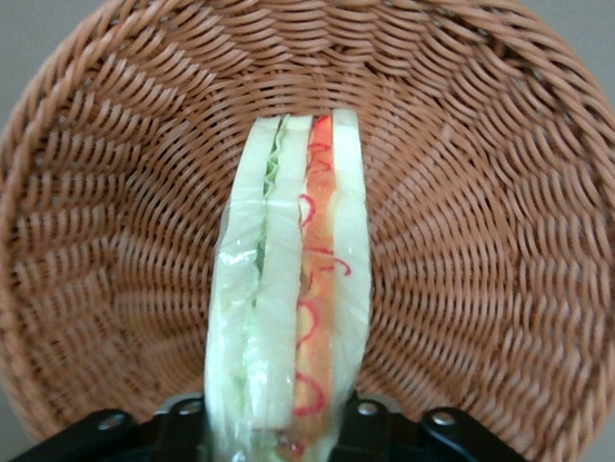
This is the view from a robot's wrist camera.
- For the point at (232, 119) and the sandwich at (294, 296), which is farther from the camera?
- the point at (232, 119)
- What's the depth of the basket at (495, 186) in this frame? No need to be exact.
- 0.22 m
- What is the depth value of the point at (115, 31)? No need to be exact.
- 0.17 m
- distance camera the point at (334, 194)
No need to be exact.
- 0.14 m
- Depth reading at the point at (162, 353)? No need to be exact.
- 0.24 m
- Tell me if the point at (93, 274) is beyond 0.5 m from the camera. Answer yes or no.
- no
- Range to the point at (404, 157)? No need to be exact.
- 0.22 m
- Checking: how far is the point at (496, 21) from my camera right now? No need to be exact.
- 0.16 m
